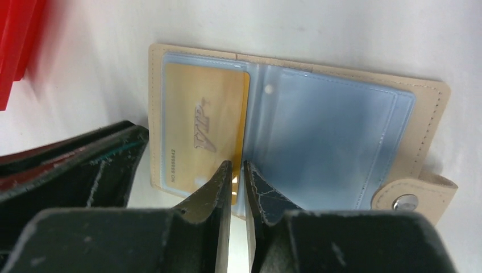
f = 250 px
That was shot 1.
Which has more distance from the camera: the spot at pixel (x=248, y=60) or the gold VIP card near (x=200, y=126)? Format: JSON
{"value": "gold VIP card near (x=200, y=126)"}

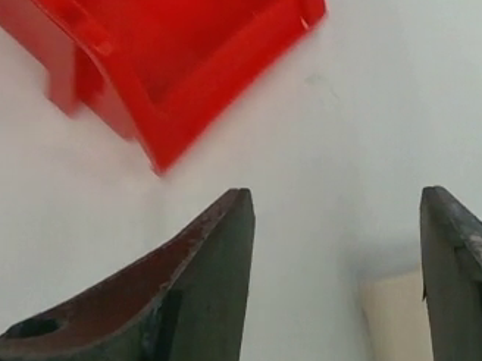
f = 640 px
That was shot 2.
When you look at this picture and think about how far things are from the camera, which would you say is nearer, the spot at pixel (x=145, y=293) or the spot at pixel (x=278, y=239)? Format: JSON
{"value": "spot at pixel (x=145, y=293)"}

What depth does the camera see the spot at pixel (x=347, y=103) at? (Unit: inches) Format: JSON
{"value_in": 13.1}

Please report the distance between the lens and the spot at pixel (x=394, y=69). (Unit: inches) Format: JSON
{"value_in": 13.6}

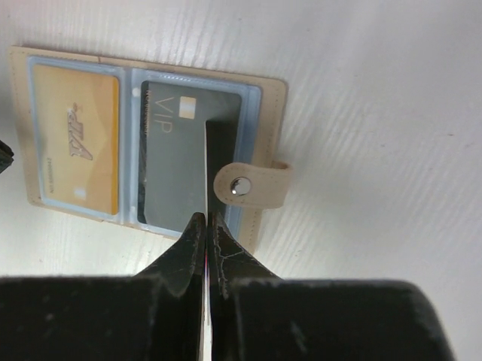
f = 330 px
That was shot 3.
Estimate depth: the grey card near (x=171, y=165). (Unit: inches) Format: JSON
{"value_in": 7.2}

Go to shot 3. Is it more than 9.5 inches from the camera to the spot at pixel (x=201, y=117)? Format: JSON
{"value": false}

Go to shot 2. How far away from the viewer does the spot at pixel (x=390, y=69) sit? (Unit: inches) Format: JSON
{"value_in": 13.6}

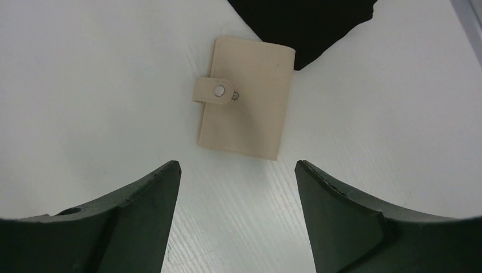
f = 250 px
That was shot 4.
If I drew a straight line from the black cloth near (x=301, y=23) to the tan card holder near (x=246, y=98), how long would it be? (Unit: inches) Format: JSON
{"value_in": 3.6}

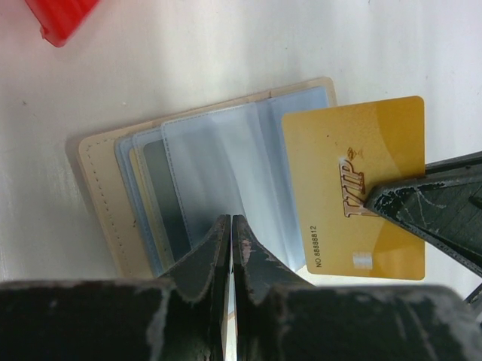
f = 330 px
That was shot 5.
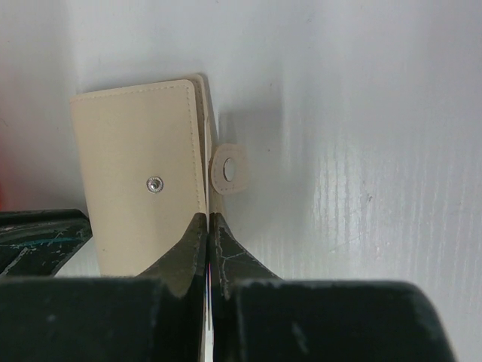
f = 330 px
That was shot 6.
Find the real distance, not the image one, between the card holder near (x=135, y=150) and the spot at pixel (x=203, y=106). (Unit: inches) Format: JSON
{"value_in": 1.6}

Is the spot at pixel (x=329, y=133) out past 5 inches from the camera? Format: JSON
{"value": true}

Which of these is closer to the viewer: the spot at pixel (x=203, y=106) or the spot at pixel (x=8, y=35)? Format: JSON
{"value": "spot at pixel (x=203, y=106)"}

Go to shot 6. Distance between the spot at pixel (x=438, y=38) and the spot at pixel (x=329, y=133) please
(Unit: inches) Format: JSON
{"value_in": 2.4}

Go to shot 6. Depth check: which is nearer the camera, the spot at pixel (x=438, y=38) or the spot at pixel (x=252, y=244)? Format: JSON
{"value": "spot at pixel (x=438, y=38)"}

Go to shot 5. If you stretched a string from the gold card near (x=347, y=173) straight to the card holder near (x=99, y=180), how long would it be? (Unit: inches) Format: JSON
{"value_in": 3.9}

